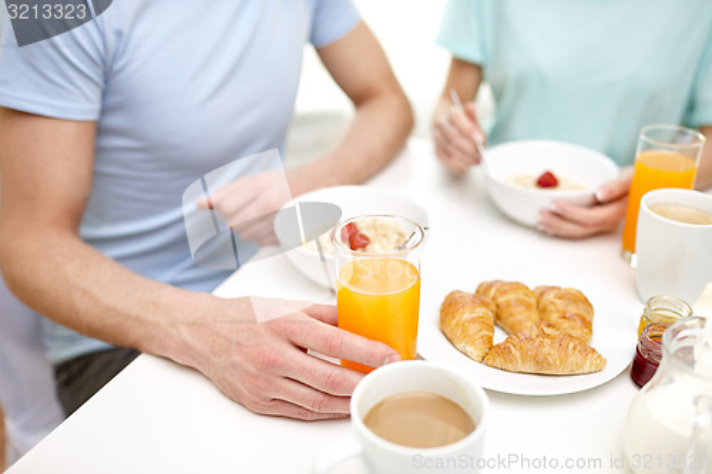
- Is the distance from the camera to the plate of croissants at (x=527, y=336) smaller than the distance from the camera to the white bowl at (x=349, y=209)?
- yes
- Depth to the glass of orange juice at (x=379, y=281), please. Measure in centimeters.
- approximately 92.1 centimeters
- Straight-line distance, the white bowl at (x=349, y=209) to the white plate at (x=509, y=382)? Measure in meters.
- approximately 0.362 meters
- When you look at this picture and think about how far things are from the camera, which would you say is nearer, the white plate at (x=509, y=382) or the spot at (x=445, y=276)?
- the white plate at (x=509, y=382)
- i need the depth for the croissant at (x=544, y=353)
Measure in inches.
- approximately 37.0 inches
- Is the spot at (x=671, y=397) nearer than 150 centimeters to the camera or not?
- yes
